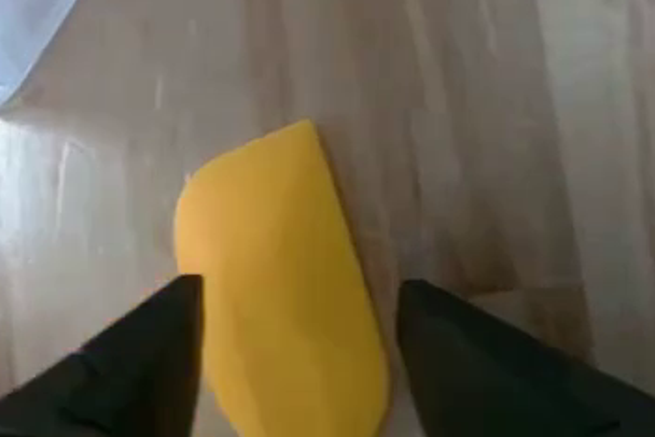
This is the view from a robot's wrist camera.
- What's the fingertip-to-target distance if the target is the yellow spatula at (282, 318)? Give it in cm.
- 1.2cm
